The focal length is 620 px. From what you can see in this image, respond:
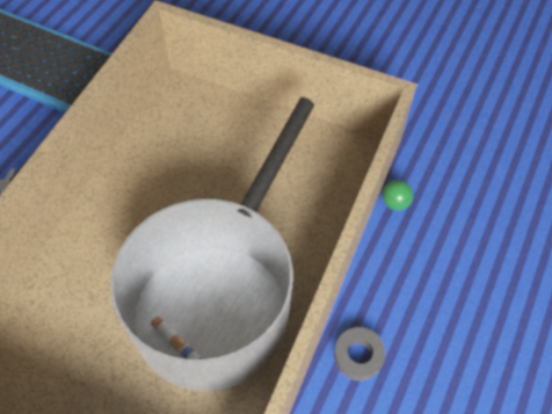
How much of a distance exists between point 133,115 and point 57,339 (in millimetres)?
356

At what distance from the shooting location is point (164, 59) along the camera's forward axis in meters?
0.987

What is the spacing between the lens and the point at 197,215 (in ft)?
2.517

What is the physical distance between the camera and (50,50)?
1.015 metres

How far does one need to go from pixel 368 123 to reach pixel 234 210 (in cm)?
28.8

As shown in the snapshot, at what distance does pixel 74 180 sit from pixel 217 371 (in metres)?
0.352

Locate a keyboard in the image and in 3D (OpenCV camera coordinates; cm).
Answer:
(7,50), at (-42.4, -24.7, 101.3)

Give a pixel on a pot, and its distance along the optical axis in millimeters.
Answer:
(210,281), 811 millimeters

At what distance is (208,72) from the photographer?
0.987 metres

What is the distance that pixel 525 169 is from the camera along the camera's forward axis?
0.920m

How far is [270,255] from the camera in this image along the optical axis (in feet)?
2.555

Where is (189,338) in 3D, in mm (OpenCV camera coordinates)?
(-106, 162, 770)

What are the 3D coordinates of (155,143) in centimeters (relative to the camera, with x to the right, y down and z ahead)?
(-17.7, -9.4, 93.6)

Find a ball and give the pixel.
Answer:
[398, 195]

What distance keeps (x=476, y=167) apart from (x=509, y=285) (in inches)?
7.65

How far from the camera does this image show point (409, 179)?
0.909m

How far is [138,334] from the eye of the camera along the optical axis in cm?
77.2
